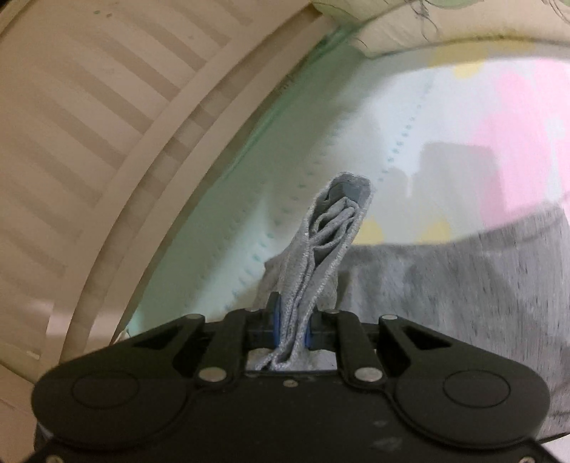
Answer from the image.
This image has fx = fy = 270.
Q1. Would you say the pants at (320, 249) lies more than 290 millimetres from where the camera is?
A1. No

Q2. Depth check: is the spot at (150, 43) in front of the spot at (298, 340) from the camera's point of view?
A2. No

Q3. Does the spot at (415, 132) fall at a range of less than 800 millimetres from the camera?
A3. Yes

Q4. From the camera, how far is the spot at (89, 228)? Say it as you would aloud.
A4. Five hundred sixty-two millimetres

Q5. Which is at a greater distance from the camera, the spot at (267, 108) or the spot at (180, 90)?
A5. The spot at (267, 108)

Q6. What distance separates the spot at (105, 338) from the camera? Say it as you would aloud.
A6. Six hundred thirty-nine millimetres

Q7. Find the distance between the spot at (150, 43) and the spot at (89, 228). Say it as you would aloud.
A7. Five hundred seventy-one millimetres

